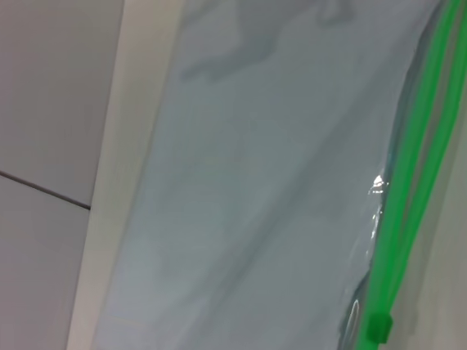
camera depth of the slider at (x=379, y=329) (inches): 10
